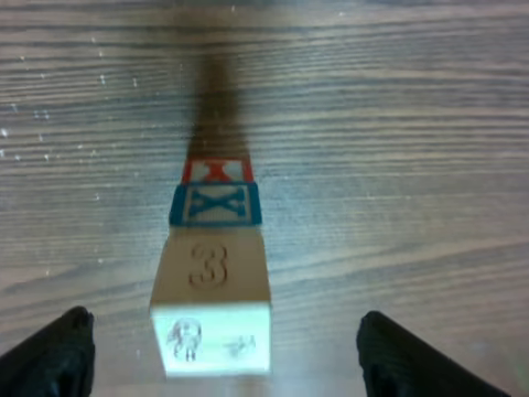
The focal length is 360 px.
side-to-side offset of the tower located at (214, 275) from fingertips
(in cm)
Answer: 0.6 centimetres left
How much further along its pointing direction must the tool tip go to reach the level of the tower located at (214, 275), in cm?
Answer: roughly 1.0 centimetres
